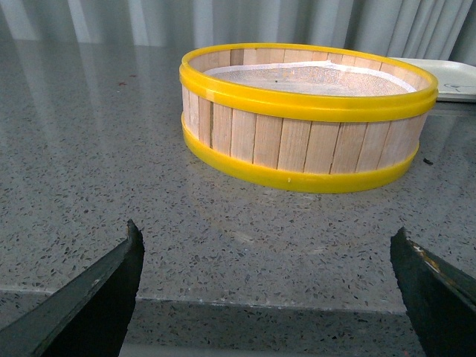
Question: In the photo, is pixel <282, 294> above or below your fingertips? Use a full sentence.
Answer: Pixel <282, 294> appears below the fingertips in the photo.

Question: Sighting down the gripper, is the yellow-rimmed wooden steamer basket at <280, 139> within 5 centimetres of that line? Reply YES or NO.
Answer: YES

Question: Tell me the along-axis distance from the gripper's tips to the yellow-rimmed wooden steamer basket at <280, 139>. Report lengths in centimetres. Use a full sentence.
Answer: Looking down the gripper's axis, the fingertips are behind the yellow-rimmed wooden steamer basket at <280, 139> by 10.6 centimetres.

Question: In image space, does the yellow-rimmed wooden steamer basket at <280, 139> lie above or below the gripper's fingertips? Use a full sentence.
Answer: The yellow-rimmed wooden steamer basket at <280, 139> appears above the gripper's fingertips in the photo.

